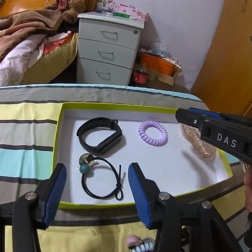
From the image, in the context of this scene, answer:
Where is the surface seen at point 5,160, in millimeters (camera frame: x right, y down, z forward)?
(-164, 48, 156)

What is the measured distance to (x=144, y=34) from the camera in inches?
45.57

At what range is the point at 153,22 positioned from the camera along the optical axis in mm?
1073

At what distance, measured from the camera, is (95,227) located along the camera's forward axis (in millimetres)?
142

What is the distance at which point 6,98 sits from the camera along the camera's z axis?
0.23 meters

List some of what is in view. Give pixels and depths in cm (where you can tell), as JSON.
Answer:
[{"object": "clear clip", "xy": [197, 142]}, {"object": "worktop", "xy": [0, 130], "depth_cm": 18.3}, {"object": "tray", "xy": [119, 106], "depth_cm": 24.6}, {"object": "watch band", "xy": [98, 135]}, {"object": "coil tie", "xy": [153, 132]}, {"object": "beaded hair tie", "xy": [101, 177]}]

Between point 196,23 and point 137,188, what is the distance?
144.9 cm

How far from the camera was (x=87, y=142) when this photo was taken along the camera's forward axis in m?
0.21

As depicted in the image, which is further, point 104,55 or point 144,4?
point 144,4

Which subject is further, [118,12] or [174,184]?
[118,12]

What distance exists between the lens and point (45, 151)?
18.7cm

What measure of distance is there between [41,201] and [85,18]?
968 millimetres

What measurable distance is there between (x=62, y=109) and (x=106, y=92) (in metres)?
0.12

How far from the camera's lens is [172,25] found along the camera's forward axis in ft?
3.49

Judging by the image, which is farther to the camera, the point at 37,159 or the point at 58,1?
the point at 58,1

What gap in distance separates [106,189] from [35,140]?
125mm

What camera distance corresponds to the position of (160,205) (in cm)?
7.5

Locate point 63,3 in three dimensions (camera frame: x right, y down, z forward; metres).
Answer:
(-0.382, -0.873, 0.739)
